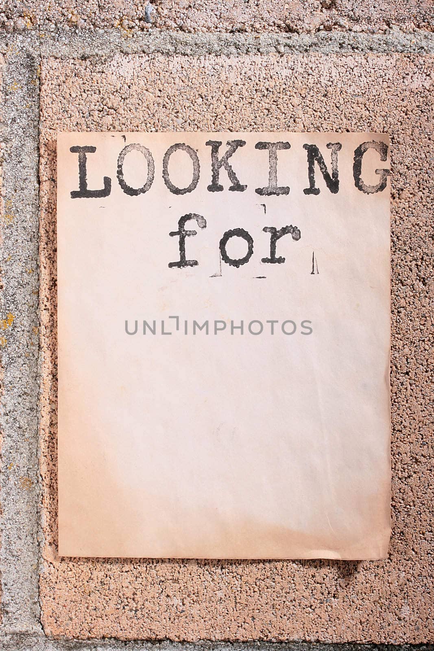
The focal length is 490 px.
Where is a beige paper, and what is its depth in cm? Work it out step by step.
Pixel: (226, 383)
Endpoints: (223, 136), (226, 556)
Size in pixels = √((226 − 223)² + (556 − 136)²) = 420 px
Actual size ≈ 14.8 cm
Depth = focal length × actual size ÷ size in pixels = 490 × 14.8 ÷ 420 = 17.3 cm
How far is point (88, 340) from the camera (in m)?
0.174
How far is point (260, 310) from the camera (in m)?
0.173
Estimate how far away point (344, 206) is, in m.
0.174
